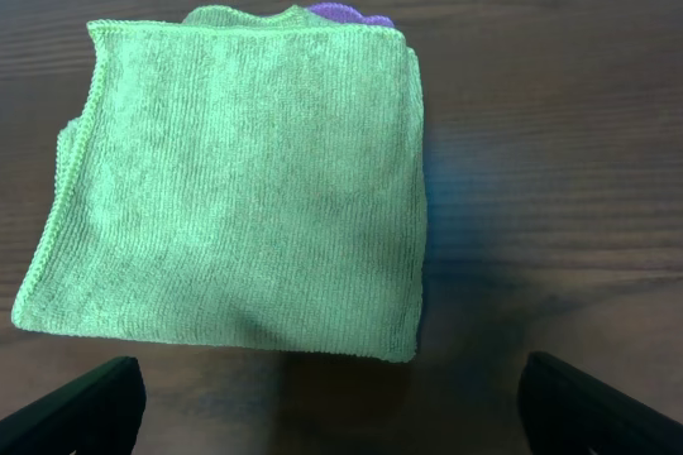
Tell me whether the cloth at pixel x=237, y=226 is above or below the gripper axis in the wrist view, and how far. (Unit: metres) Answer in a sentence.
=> For the arm to point straight at the cloth at pixel x=237, y=226, its up/down shift in the gripper's own frame is 0.003 metres up.
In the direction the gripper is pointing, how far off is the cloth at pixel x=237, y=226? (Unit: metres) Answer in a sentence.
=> Moving straight along its axis, the tool tip reaches the level of the cloth at pixel x=237, y=226 after 0.072 metres.
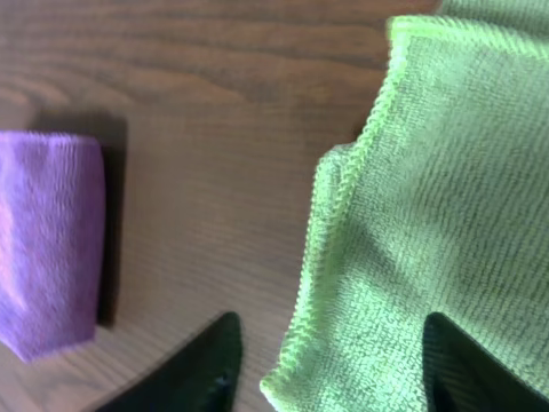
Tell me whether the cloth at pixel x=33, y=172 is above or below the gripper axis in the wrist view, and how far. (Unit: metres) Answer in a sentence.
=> For the arm to point straight at the cloth at pixel x=33, y=172, its up/down shift in the gripper's own frame is 0.004 metres up.
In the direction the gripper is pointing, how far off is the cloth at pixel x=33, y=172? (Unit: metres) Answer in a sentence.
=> Moving straight along its axis, the tool tip reaches the level of the cloth at pixel x=33, y=172 after 0.116 metres.
